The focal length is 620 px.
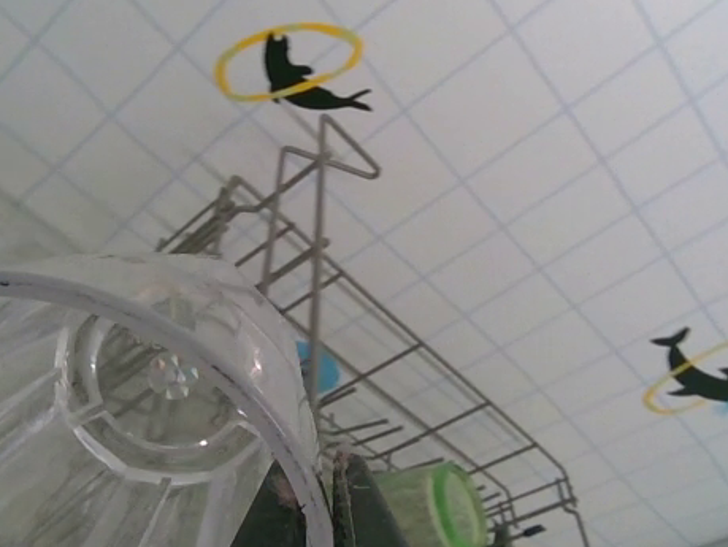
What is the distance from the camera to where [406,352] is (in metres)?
0.632

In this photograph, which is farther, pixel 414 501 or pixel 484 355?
pixel 484 355

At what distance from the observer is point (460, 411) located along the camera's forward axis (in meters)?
0.696

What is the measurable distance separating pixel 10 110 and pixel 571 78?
423 millimetres

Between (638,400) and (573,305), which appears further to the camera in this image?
(638,400)

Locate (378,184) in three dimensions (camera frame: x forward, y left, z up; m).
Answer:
(0.514, -0.011, 0.073)

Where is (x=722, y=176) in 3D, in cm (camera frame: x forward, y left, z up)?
(52.9, -29.0, 7.9)

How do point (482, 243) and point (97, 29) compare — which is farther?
point (482, 243)

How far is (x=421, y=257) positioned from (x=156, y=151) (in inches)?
9.64

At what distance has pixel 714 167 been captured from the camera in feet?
1.715

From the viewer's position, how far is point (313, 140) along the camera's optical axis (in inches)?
19.13

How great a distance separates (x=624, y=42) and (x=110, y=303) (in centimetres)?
46.4

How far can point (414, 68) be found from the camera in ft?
1.497

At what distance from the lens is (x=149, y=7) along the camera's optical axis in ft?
1.363

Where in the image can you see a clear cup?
(75,481)

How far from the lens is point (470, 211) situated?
1.760ft

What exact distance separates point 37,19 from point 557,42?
366 millimetres

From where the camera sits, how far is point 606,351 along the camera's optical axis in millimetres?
649
